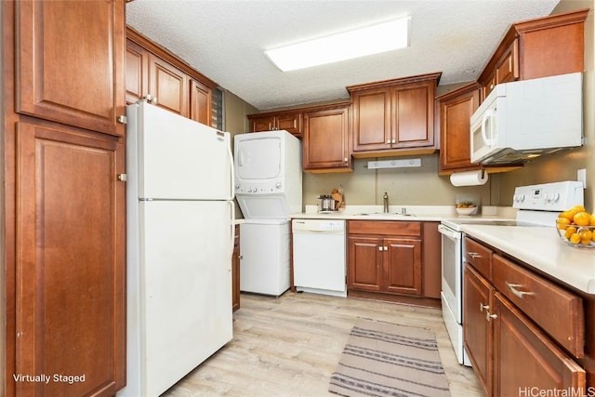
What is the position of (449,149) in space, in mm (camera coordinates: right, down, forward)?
(1575, -511, 2875)

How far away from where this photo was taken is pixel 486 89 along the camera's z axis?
2.44m

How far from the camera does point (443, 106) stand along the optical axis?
2926 mm

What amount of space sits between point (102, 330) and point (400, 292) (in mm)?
2520

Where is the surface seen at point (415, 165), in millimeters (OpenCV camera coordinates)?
(1426, -394, 3363)

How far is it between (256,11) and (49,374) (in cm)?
228

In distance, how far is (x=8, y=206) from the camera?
103cm

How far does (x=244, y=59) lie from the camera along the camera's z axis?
2.60m

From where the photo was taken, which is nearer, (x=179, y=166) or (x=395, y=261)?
(x=179, y=166)

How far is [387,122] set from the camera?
315 cm

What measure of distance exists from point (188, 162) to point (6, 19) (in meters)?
0.89

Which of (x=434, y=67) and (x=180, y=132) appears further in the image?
(x=434, y=67)

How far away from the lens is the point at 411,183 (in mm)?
3393

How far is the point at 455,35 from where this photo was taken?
2.22 metres

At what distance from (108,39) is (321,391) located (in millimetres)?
2184

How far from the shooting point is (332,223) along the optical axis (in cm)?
306

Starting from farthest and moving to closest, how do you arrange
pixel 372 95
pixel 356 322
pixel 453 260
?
pixel 372 95, pixel 356 322, pixel 453 260

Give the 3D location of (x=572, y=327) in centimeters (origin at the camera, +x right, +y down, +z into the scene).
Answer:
(66, 31, 67)

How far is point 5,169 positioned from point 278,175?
7.88ft

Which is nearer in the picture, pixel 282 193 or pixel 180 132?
pixel 180 132

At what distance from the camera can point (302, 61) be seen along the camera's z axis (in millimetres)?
2566

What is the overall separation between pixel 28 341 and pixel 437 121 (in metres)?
3.47

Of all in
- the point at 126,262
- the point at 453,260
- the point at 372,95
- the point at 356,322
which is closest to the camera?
the point at 126,262
